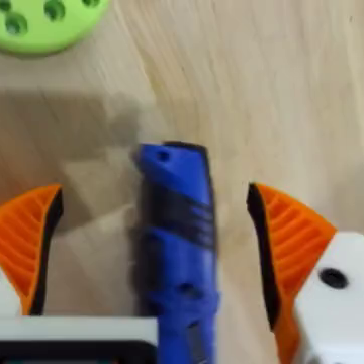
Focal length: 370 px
Question: The screwdriver at (174, 238) is how far from the camera?
Answer: 214 millimeters

Question: Looking at this photo, what's the depth of the spot at (293, 132)?
Answer: 303 millimeters

Question: The screwdriver at (174, 238) and the spot at (293, 132): distance?
Answer: 147 millimeters

